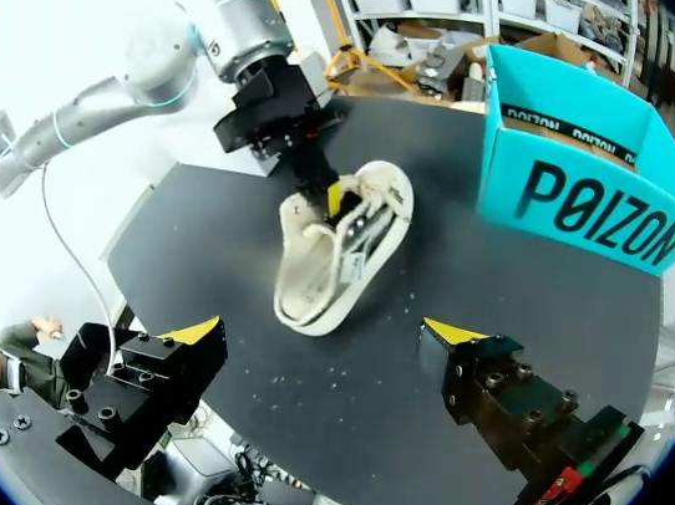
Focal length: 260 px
Q1. Depth reading at the surface at (442, 190)?
A1. Around 36.5 cm.

Q2. Depth reading at the surface at (375, 225)?
A2. Around 29.6 cm.

Q3. Depth reading at the surface at (335, 18)?
A3. Around 144.2 cm.

Q4. Depth reading at the surface at (135, 346)?
A4. Around 6.3 cm.

Q5. Depth reading at the surface at (237, 301)?
A5. Around 36.8 cm.

Q6. Depth reading at the surface at (245, 18)?
A6. Around 16.9 cm.

Q7. Tell me how far into the scene the surface at (409, 178) sits, measured from the camera.
A7. The surface at (409, 178) sits about 39.3 cm away.

